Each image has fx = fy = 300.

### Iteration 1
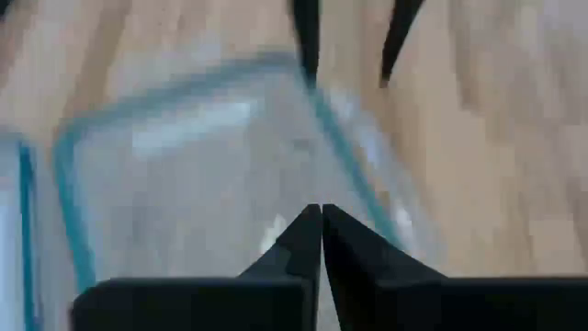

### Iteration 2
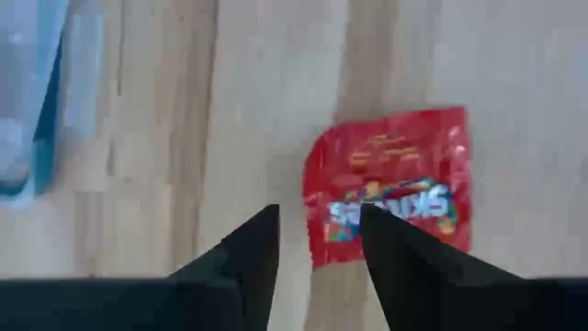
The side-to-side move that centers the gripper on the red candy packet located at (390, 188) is 4 centimetres right.
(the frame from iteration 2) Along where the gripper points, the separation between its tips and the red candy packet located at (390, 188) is 4 centimetres.
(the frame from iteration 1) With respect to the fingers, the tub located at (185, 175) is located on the left.
